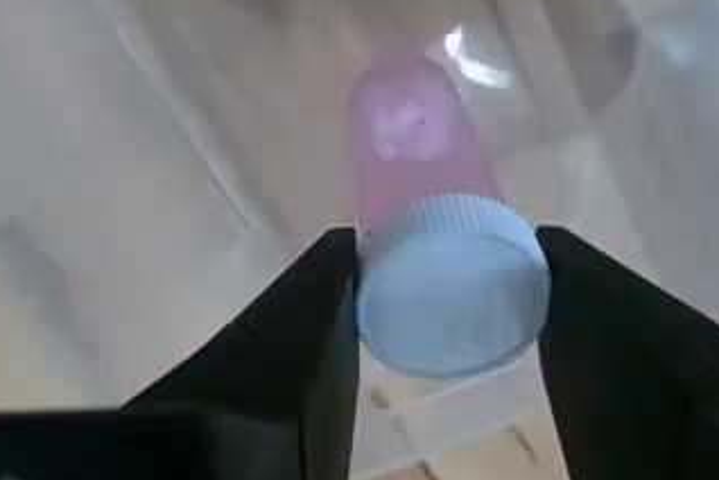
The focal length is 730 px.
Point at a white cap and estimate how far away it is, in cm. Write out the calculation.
Position in the image: (453, 300)
Endpoints: (362, 286), (548, 286)
Apparent span = 548 - 362 = 186 px
True span: about 2.3 cm
Depth = focal length * true span / apparent span = 730 * 2.3 / 186 = 9.0 cm
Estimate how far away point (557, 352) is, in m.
0.090
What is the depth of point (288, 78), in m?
0.189
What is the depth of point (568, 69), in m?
0.184
